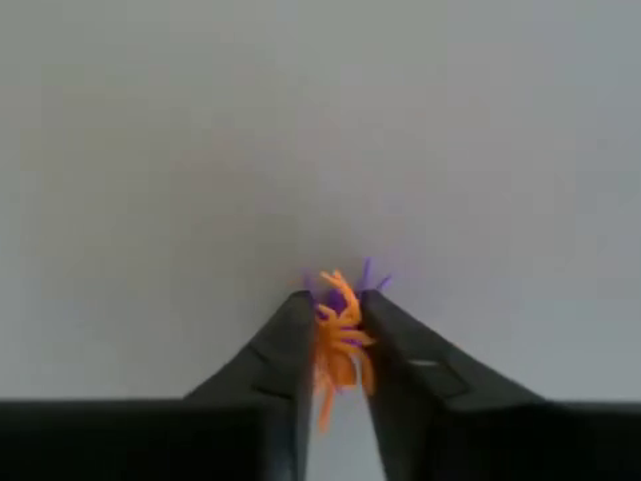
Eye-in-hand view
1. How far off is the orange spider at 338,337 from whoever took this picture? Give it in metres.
Maybe 0.099 metres.
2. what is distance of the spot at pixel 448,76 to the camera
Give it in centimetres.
The depth is 12.3 centimetres.
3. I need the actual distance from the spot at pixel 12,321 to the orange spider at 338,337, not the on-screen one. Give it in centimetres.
My estimate is 8.2 centimetres.
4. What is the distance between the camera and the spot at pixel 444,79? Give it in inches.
Roughly 4.8 inches.
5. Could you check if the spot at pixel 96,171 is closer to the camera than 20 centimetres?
Yes.
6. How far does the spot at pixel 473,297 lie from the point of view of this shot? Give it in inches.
Somewhere near 5.2 inches.
